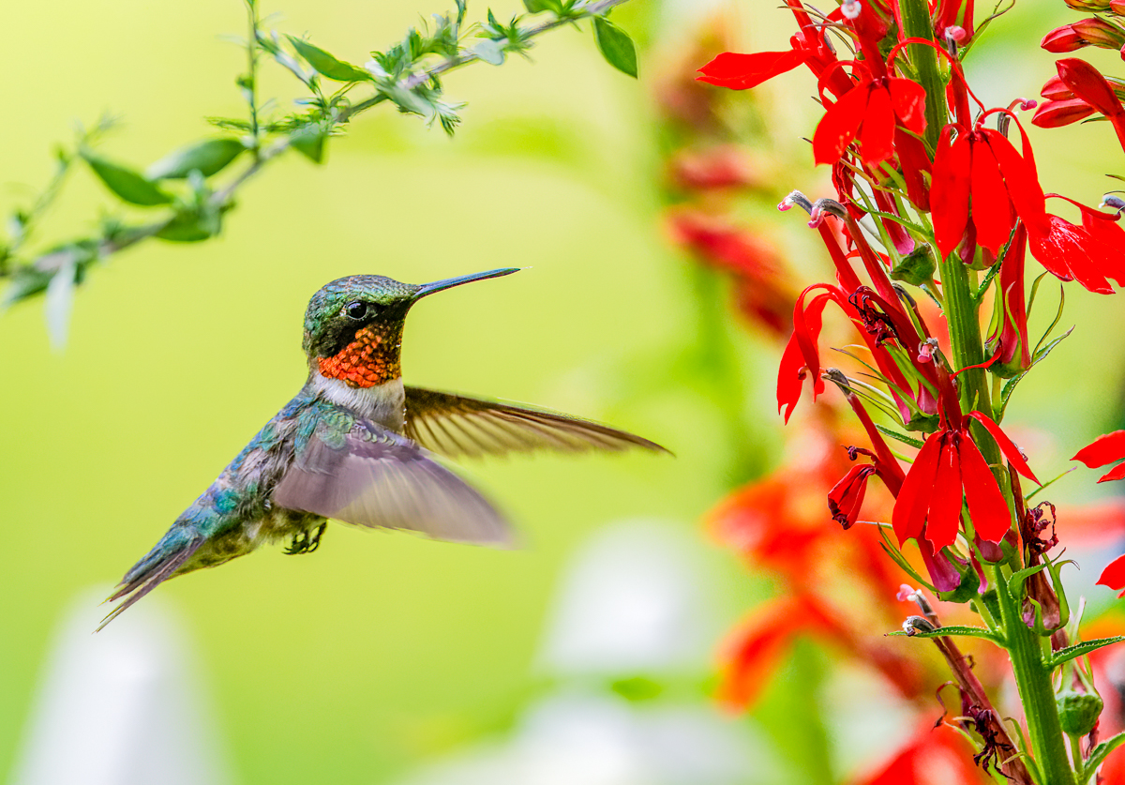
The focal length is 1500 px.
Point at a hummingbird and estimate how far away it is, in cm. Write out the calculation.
Position in the image: (360, 447)
Opposite edges: (108, 600), (643, 439)
Size in the image = √((643 − 108)² + (600 − 439)²) = 559 px
Real size ≈ 7.8 cm
Depth = focal length × real size ÷ size in the image = 1500 × 7.8 ÷ 559 = 20.9 cm
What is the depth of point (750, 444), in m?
0.28
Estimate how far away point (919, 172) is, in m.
0.15
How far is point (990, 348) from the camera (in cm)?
15.6
